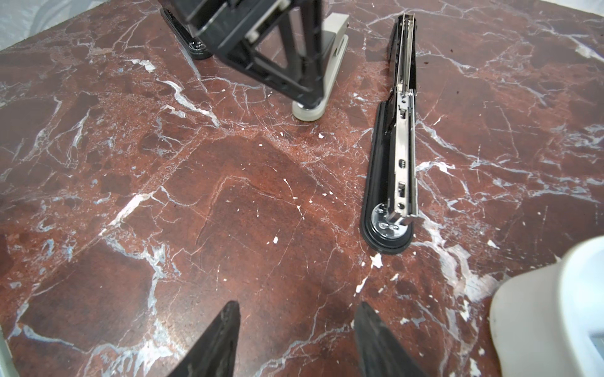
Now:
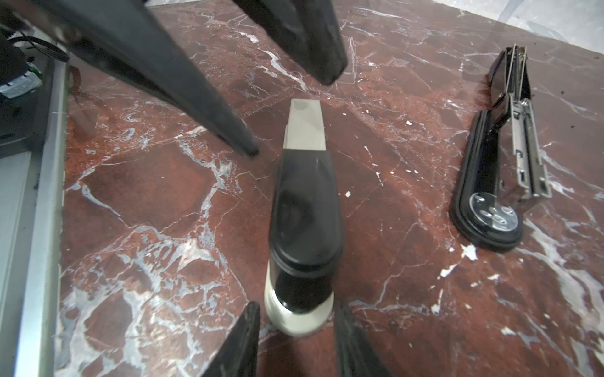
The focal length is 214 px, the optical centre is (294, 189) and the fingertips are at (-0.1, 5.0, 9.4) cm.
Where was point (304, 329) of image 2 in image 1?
out of view
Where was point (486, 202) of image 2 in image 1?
[384, 212]
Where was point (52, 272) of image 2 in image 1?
out of view
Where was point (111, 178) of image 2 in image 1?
[49, 307]
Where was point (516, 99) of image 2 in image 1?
[404, 91]
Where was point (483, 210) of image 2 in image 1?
[381, 222]
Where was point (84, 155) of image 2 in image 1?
[11, 292]
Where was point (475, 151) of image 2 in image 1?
[377, 154]
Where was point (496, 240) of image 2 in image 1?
[393, 246]
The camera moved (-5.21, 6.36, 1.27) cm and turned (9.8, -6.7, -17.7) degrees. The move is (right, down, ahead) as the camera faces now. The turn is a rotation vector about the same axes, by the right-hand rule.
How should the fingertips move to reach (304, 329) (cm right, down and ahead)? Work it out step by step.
Same point in image 1: out of view, so can't triangulate
Estimated depth ≈ 10.2 cm
Right of the camera ≈ 0.5 cm
Down from the camera ≈ 6.3 cm
From the fingertips = (right, down, depth) − fingertips = (0.5, 6.3, 10.2) − (-0.1, 5.0, 9.4) = (0.6, 1.3, 0.8) cm
If I closed now, would that point be between the fingertips? maybe
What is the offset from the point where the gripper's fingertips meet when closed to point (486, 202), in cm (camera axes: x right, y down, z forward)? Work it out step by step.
Same point in image 1: (384, 212)
Lens distortion: small
With the camera's turn undone = (384, 212) rotated by (-9.8, 6.7, 17.7) degrees = (401, 286)
Shift in x = 401 − 486 = -85 px
Pixels from centre = 401 − 294 = 107 px
Depth = (focal length × move right − pixels from centre × move ahead) / shift = (214 × (-5.21) − 107 × 1.27) / (-85) = (-1114.94 − 135.89) / (-85) = -1250.83 / (-85) = 14.7 cm
Right of the camera = (x − centre x) × depth / focal length = (486 − 294) × 14.7 / 214 = 13.2 cm
Down from the camera = (y − centre y) × depth / focal length = (202 − 189) × 14.7 / 214 = 0.9 cm
From the fingertips = (right, down, depth) − fingertips = (13.2, 0.9, 14.7) − (-0.1, 5.0, 9.4) = (13.3, -4.1, 5.3) cm
If I closed now, would that point be between the fingertips? no
